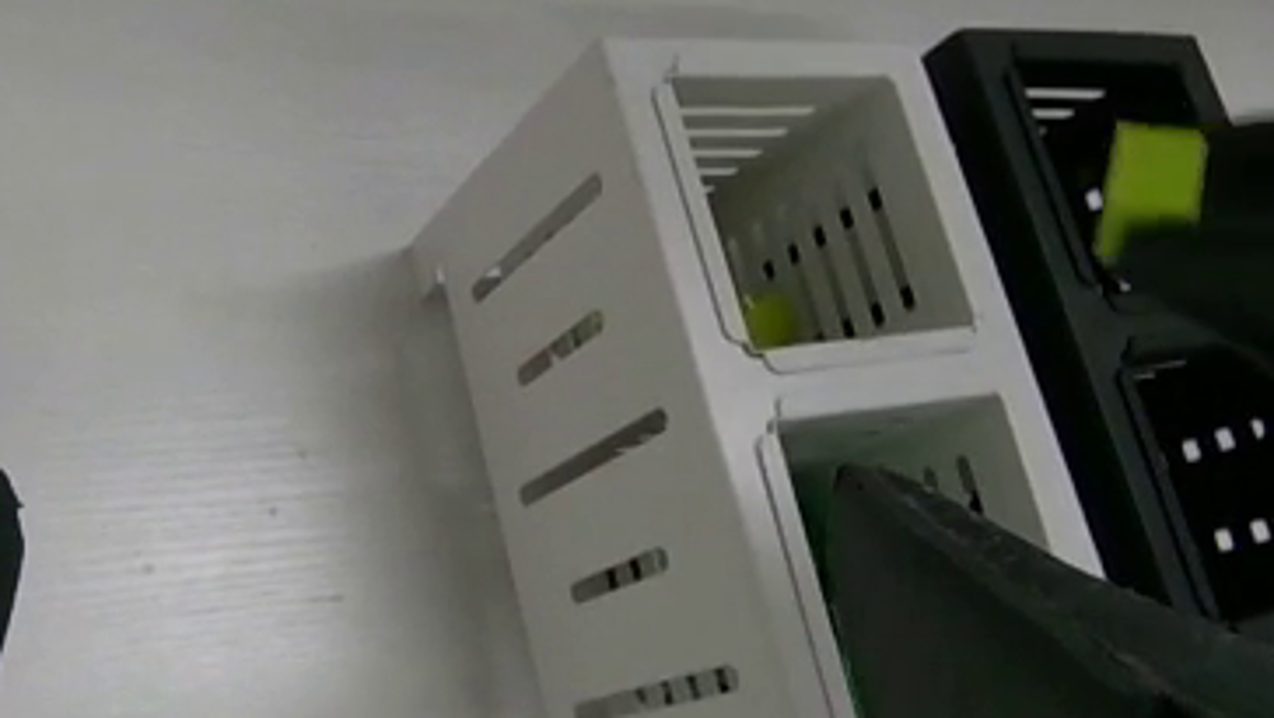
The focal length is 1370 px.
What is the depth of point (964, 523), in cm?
12.0
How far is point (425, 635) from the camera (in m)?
0.403
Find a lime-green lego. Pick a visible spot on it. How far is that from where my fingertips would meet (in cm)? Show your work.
Where the fingertips would meet: at (414, 495), depth ≈ 14.9 cm
Lime-green lego: at (1153, 176), depth ≈ 22.0 cm
Forward = object depth − fingertip depth = 22.0 − 14.9 = 7.1 cm
Right of the fingertips ≈ 11.6 cm
Down from the fingertips ≈ -4.3 cm
Straight-line distance = √(forward² + right² + down²) = √(7.1² + 11.6² + (-4.3)²) = 14.3 cm
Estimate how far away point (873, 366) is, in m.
0.337
